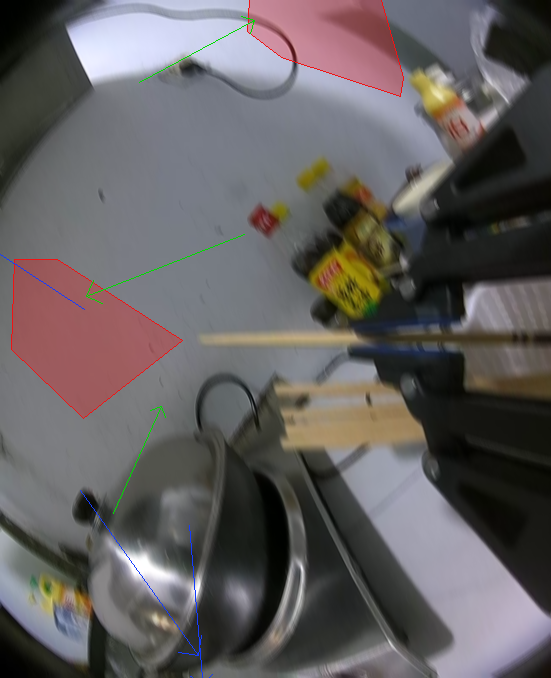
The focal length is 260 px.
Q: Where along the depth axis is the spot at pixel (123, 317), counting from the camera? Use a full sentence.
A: Relative to the camera, the spot at pixel (123, 317) sits at a depth of 37.9 cm.
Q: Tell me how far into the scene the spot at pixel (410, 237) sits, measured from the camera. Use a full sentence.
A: In this image, the depth of the spot at pixel (410, 237) is roughly 29.1 cm.
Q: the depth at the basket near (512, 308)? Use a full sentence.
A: In this image, the depth of the basket near (512, 308) is roughly 12.7 cm.
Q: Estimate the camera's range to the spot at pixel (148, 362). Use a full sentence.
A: The image puts the spot at pixel (148, 362) at a depth of 40.5 cm.
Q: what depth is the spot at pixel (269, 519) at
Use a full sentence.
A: Seen from the camera, the spot at pixel (269, 519) lies at a depth of 19.2 cm.
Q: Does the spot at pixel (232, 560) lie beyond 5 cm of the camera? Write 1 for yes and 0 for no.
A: 1
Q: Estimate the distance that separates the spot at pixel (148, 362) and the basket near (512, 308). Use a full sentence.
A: The basket near (512, 308) lies at a distance from the spot at pixel (148, 362) of about 48.8 cm.
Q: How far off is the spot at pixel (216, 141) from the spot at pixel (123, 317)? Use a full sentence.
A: The distance separating the spot at pixel (123, 317) and the spot at pixel (216, 141) is roughly 35.7 cm.
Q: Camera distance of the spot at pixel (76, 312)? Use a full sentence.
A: In this image, the depth of the spot at pixel (76, 312) is roughly 35.0 cm.
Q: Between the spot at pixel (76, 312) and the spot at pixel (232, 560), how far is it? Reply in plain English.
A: Straight-line distance, the spot at pixel (232, 560) to the spot at pixel (76, 312): 45.8 cm.
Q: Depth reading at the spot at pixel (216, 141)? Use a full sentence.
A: The depth of the spot at pixel (216, 141) is 35.6 cm.
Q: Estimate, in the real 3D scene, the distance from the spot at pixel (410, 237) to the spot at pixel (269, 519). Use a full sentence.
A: The distance from the spot at pixel (410, 237) to the spot at pixel (269, 519) is 35.5 cm.
